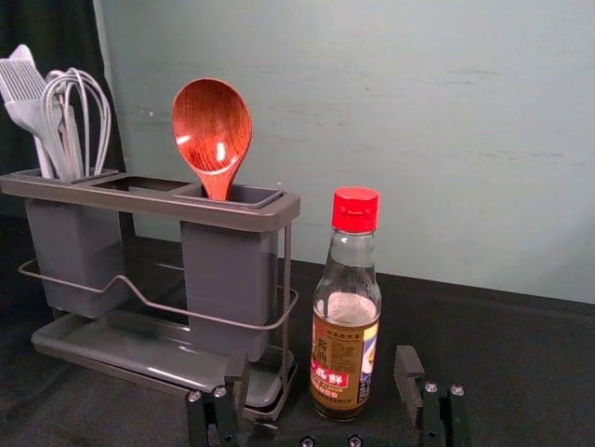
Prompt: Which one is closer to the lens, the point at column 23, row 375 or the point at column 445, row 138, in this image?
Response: The point at column 23, row 375.

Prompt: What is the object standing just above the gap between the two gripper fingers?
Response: It is a clear bottle with a red cap, a printed label and dark liquid inside.

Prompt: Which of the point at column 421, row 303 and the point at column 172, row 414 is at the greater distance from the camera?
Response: The point at column 421, row 303.

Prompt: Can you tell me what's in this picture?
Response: A grey utensil caddy holding a reddish wooden spoon and some pale kitchen tools stands on a black surface beside a red-capped bottle, with a pale wall behind and two dark gripper fingers at the bottom.

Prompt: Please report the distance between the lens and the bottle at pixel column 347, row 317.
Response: ~23.9 cm.

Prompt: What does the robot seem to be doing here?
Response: It seems to be lining up its open gripper to grab the bottle, though what it will do next isn't clear.

